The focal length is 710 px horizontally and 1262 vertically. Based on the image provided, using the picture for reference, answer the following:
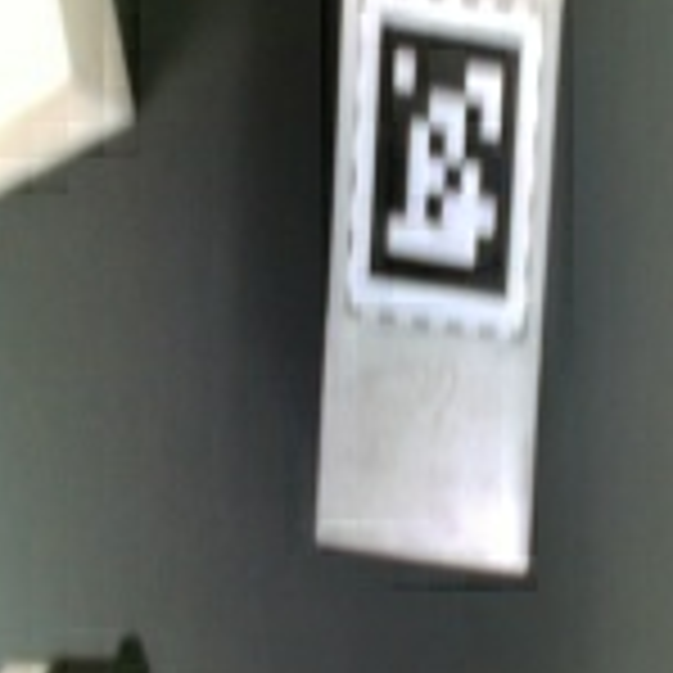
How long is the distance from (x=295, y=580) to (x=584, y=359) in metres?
0.058

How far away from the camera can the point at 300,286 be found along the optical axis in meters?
0.128

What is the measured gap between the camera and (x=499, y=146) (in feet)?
0.316

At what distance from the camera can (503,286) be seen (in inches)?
3.83

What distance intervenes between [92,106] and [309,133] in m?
0.035

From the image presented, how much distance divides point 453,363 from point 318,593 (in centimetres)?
4.6

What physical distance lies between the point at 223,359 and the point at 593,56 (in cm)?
7.3

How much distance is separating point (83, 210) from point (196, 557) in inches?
1.55

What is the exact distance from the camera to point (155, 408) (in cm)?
13.0

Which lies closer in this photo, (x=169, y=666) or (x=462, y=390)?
(x=462, y=390)

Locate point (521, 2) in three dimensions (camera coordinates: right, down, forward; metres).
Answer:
(0.025, -0.026, 0.095)

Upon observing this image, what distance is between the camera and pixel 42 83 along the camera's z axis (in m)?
0.099

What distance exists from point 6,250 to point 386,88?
7.1 cm

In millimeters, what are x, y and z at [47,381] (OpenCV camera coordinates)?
(-50, 4, 130)

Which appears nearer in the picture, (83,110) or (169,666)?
(83,110)

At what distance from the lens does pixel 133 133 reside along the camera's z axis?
0.416 ft

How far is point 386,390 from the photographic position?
0.098 metres

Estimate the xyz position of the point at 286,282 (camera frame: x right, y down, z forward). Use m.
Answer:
(-0.009, -0.005, 0.128)

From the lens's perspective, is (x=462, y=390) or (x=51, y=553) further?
(x=51, y=553)

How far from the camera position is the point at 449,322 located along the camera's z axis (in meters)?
0.098

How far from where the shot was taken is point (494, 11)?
0.095 m
